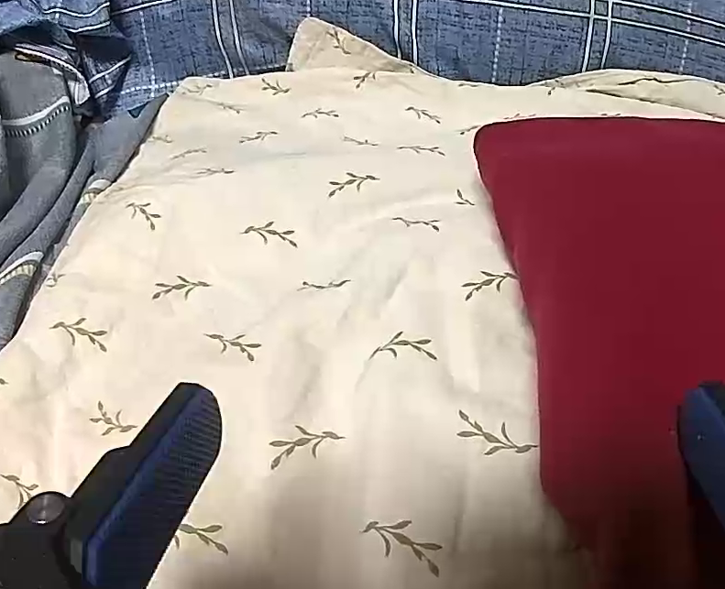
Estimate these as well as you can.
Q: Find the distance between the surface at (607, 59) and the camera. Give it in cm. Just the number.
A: 37.6
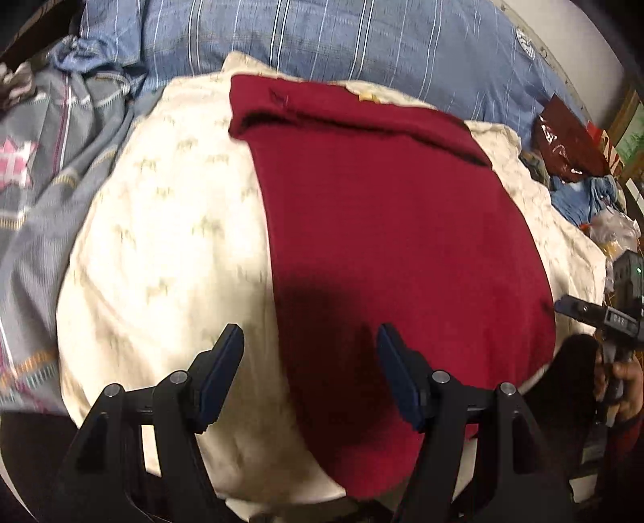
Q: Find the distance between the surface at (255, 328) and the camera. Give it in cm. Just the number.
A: 13.6
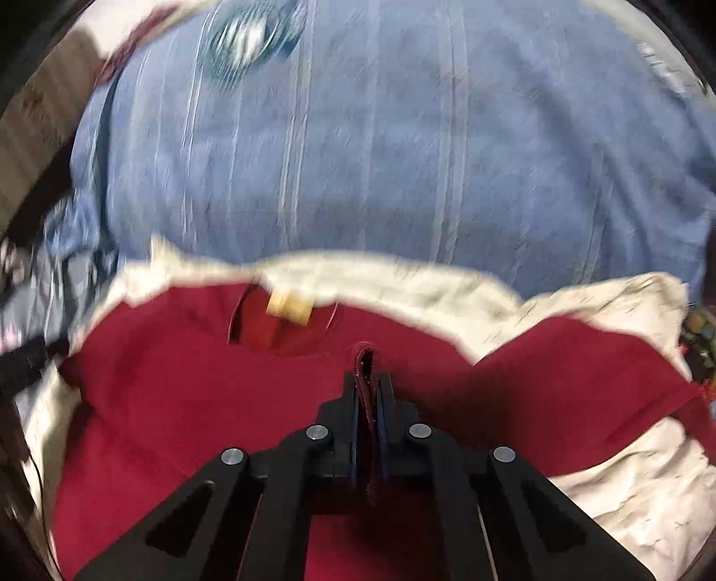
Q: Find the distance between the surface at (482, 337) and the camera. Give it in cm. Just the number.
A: 23.7
